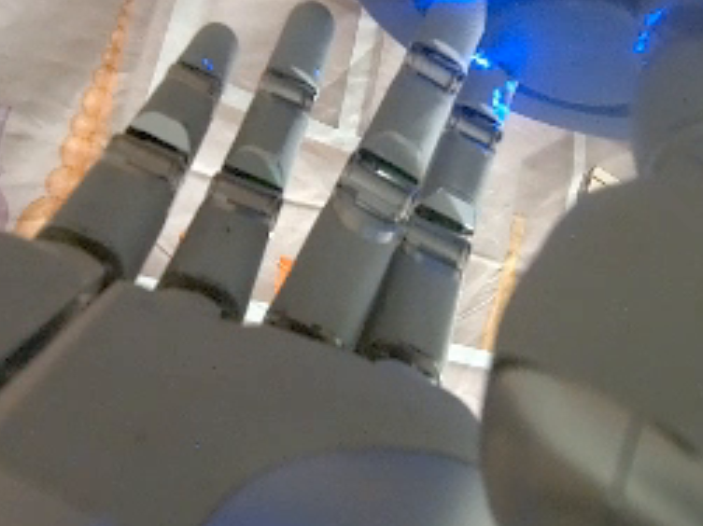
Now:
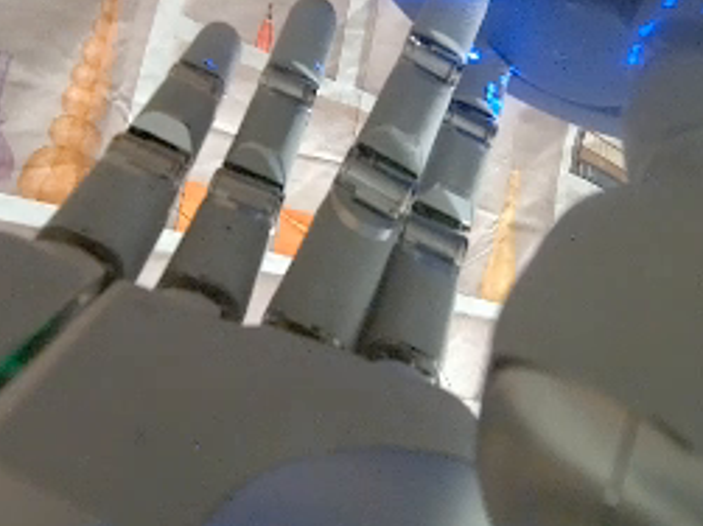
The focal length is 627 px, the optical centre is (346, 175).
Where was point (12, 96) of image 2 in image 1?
[9, 148]
